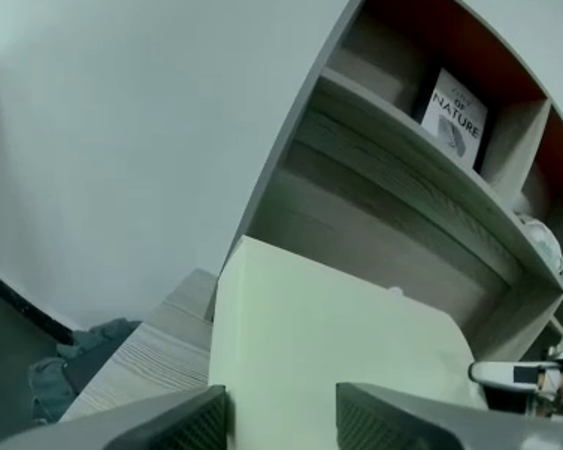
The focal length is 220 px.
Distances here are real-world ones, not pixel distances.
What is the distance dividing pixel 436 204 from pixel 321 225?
213 millimetres

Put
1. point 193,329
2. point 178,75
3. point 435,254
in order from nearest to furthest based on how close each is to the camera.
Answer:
point 193,329 < point 178,75 < point 435,254

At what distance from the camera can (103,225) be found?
15.93 inches

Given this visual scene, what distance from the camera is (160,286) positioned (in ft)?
1.381

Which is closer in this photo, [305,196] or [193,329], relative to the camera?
[193,329]

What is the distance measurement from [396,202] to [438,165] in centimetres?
11.5

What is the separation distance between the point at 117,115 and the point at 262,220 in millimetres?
347

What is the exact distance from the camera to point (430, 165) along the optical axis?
0.945ft

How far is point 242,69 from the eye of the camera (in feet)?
1.154

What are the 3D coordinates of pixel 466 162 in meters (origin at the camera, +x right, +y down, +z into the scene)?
(0.311, -0.120, 0.325)

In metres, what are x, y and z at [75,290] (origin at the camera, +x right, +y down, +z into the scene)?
(-0.527, 0.142, 0.433)

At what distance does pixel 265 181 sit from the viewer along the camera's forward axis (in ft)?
0.835

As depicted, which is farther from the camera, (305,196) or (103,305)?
(103,305)

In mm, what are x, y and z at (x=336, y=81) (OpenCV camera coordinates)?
(58, -156, 228)

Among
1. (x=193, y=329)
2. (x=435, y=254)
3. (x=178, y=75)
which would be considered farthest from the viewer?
(x=435, y=254)

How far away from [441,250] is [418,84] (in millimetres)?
306

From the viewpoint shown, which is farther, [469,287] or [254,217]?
[469,287]

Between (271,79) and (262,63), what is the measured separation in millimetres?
34

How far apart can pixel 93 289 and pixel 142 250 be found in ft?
0.646

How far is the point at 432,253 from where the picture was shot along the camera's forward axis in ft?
1.293

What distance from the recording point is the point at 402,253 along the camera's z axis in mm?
397

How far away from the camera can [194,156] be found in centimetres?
38.0

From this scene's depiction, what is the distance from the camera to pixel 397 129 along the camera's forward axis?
0.831ft
